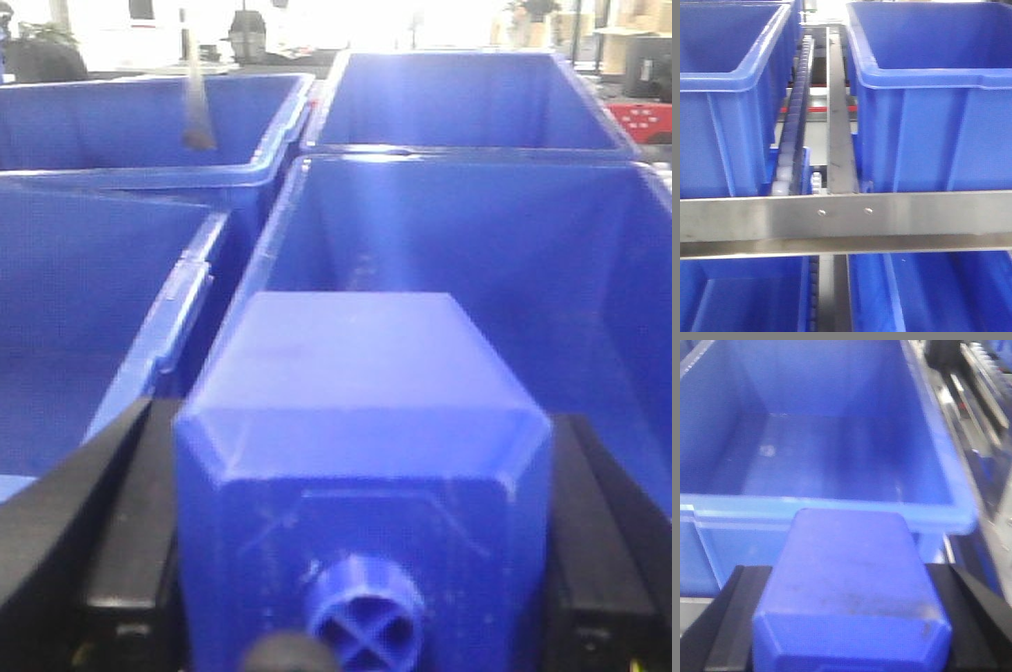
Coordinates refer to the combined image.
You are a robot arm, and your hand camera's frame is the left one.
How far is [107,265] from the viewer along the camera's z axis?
2.036 feet

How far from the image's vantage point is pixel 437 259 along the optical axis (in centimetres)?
71.7

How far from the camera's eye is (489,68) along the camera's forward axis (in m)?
1.020

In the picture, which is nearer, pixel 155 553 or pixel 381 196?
pixel 155 553

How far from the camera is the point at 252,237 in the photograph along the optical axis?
1.998 ft

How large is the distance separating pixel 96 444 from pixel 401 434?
1.82 inches

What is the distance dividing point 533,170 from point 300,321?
0.610m

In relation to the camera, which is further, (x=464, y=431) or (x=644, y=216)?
(x=644, y=216)

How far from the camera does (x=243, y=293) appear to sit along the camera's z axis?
454 millimetres

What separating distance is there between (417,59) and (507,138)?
180 millimetres

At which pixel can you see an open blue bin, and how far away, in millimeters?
(525,268), 710 millimeters

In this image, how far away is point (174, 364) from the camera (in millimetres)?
427

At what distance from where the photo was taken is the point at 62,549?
7.4cm

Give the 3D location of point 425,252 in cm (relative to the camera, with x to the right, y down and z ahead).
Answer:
(9.2, -8.7, 71.5)

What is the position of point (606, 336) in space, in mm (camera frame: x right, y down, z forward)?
(270, 0, 691)

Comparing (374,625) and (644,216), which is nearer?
(374,625)

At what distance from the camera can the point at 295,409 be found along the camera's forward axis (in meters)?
0.080

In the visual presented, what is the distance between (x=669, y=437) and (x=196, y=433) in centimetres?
54.8
